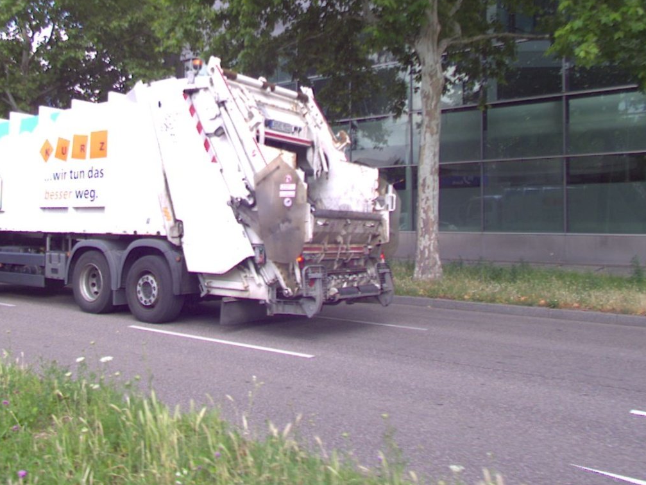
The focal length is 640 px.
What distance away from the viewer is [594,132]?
2713cm

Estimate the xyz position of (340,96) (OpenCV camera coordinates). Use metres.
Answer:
(0.19, -1.66, 7.54)

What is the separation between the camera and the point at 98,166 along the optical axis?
9.67 meters

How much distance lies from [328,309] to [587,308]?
16.9 ft

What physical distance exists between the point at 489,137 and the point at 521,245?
24036mm

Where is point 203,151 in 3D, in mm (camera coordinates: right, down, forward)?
(-1594, -1184, 8384)

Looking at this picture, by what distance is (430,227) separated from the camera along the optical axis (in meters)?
6.76

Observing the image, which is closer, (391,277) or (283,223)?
(391,277)

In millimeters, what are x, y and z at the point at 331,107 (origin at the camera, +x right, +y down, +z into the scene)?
(98, -1546, 7591)

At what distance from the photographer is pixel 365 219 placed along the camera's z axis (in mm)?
7115

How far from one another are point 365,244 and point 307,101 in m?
1.79

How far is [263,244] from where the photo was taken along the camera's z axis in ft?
28.6

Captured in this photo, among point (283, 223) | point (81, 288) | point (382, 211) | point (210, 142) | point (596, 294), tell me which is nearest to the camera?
point (382, 211)

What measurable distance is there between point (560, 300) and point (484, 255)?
5.46 m

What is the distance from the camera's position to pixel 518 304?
765cm

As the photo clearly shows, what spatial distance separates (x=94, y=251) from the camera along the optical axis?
38.2ft

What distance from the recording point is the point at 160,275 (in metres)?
9.08

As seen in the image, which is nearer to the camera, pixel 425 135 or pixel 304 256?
pixel 304 256

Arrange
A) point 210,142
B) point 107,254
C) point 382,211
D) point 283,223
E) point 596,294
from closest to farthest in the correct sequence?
1. point 382,211
2. point 283,223
3. point 210,142
4. point 107,254
5. point 596,294

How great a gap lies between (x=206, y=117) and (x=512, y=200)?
4.04m

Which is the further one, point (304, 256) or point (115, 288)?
point (115, 288)

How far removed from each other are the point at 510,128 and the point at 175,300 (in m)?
8.16

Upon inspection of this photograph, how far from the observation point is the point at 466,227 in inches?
266
